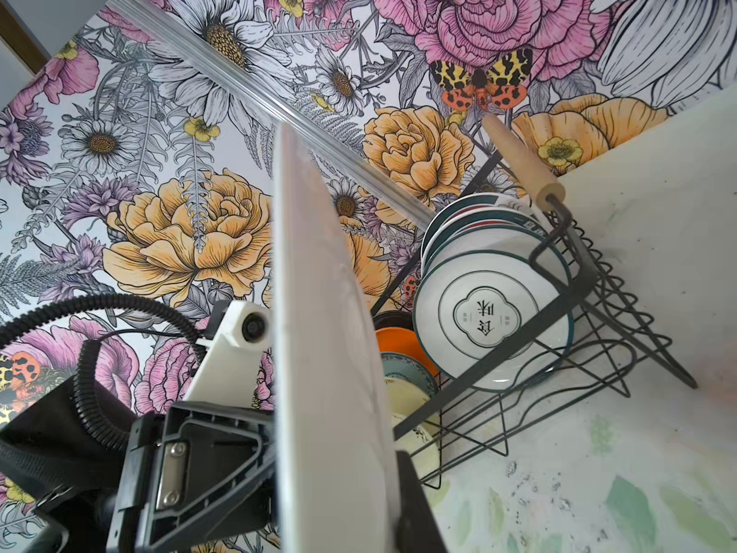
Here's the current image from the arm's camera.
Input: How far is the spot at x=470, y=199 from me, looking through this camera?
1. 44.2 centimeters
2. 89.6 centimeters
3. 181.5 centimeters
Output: 1
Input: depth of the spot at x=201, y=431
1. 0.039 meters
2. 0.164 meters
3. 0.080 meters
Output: 2
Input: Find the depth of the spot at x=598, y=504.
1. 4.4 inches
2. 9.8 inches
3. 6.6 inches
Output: 2
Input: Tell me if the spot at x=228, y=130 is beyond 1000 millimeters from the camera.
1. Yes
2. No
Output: 2
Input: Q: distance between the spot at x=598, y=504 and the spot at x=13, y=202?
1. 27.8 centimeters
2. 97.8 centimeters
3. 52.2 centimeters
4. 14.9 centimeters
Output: 2
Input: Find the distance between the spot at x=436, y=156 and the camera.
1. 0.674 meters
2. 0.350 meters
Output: 1
